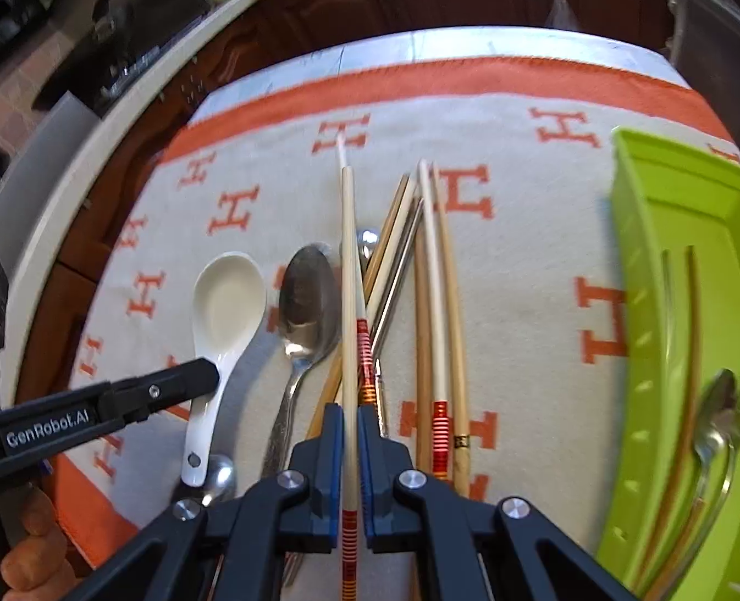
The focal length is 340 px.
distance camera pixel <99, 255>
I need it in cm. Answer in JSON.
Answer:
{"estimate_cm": 36.6}
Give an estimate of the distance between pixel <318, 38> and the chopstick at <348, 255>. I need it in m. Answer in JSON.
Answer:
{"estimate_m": 0.912}
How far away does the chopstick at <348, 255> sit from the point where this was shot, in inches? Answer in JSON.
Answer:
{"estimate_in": 6.0}
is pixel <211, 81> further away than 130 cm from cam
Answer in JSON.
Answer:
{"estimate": false}
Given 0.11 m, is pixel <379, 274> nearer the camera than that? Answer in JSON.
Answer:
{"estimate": false}
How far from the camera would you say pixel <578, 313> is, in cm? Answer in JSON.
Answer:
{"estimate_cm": 14.4}
